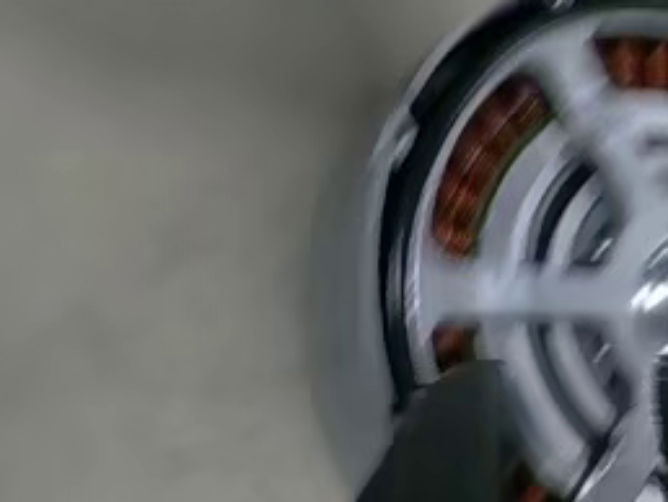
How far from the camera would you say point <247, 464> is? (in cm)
13.4 cm.

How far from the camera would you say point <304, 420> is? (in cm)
13.7 cm.

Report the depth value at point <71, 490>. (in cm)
12.7 cm.

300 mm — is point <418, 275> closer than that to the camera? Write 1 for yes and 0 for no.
1

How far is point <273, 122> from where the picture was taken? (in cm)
14.3 cm.

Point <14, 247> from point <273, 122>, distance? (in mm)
37 mm.

